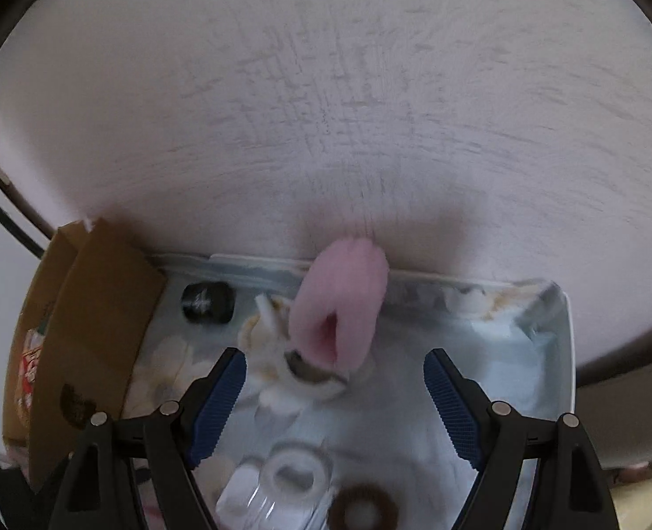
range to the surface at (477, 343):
14 centimeters
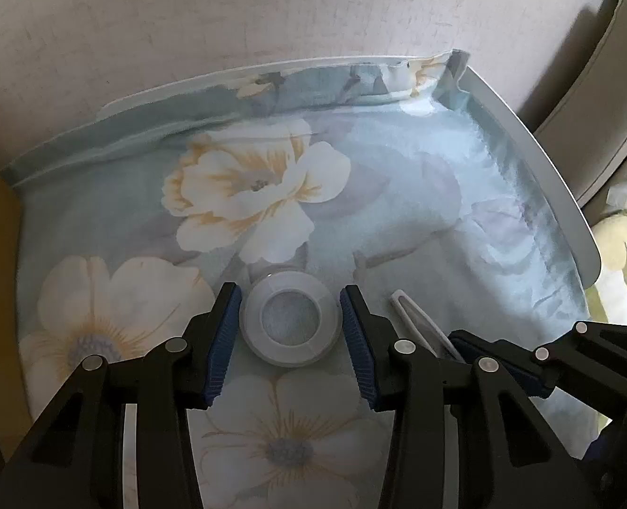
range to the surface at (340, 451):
11 centimeters
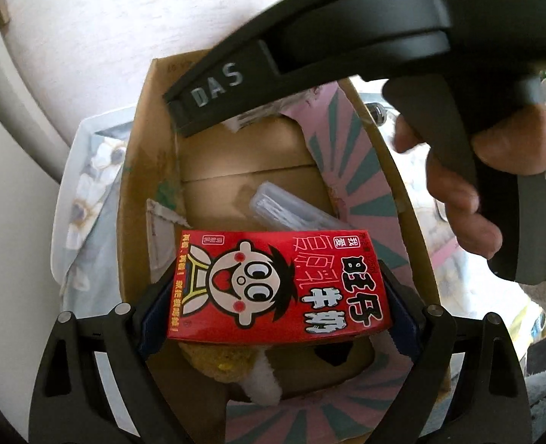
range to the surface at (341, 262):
9 centimeters
